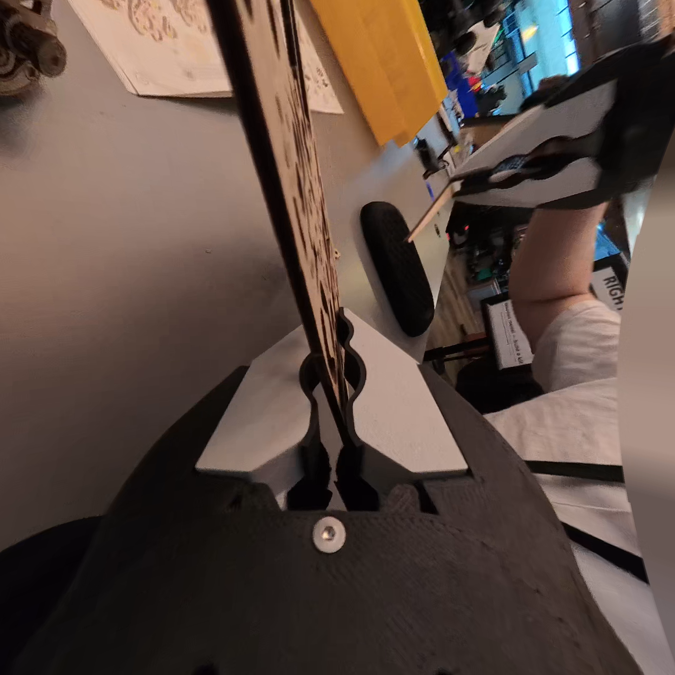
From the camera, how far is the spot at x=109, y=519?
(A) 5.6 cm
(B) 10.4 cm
(A)
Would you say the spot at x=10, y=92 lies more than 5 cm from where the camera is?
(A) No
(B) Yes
(B)
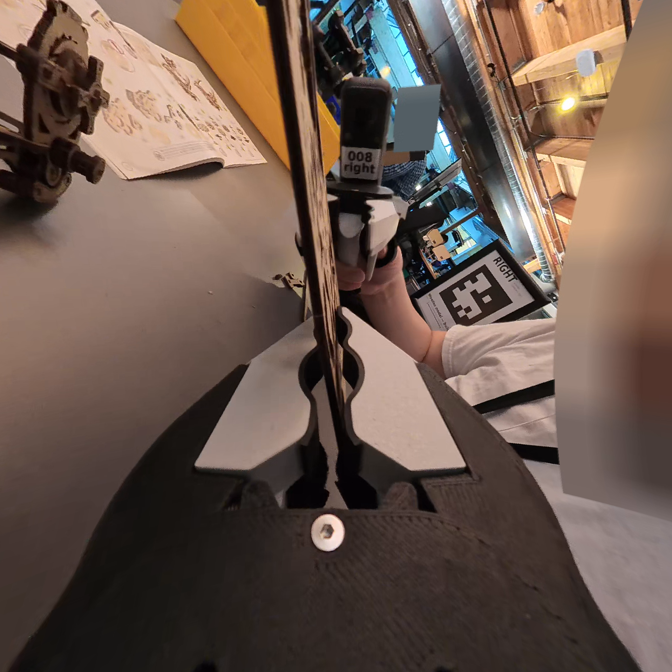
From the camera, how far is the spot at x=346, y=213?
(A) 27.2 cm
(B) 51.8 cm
(A)
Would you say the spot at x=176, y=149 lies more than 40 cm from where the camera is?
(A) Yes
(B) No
(B)
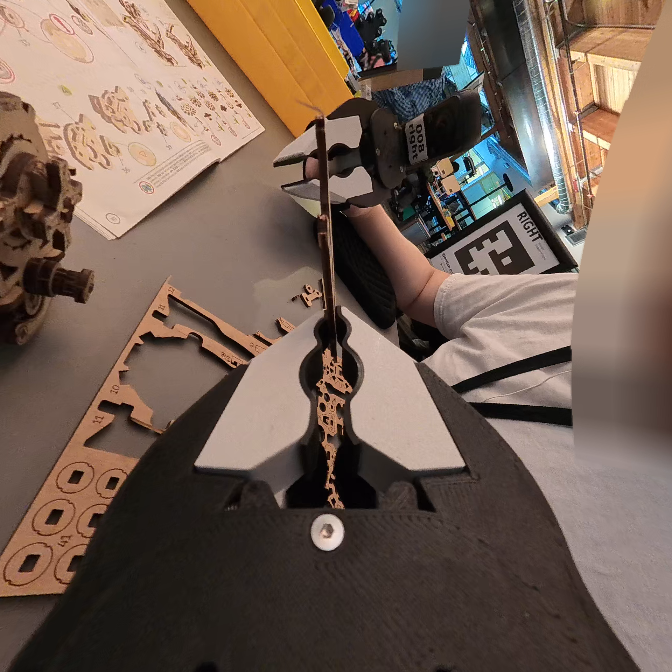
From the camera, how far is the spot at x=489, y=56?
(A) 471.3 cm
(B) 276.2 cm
(A)
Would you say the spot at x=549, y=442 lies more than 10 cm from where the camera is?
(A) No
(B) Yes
(B)
